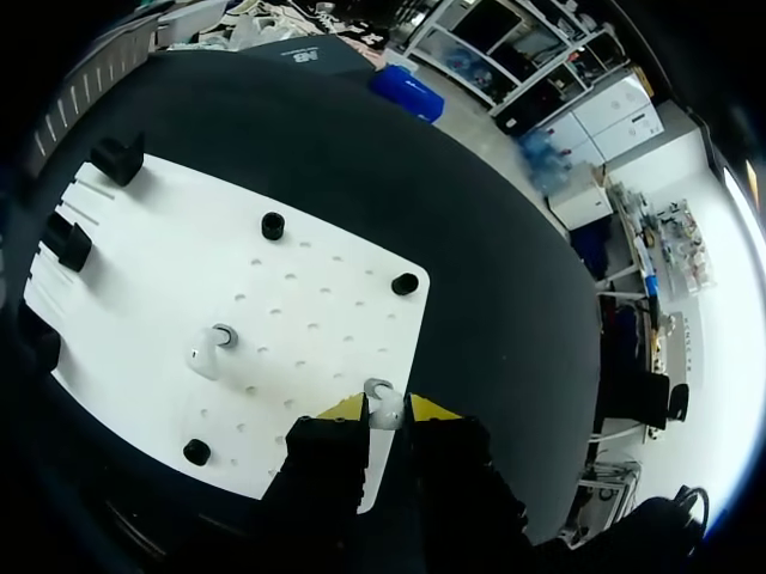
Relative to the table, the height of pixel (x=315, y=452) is 41 millimetres.
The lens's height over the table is 133 millimetres.
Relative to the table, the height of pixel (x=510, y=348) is 0 millimetres.
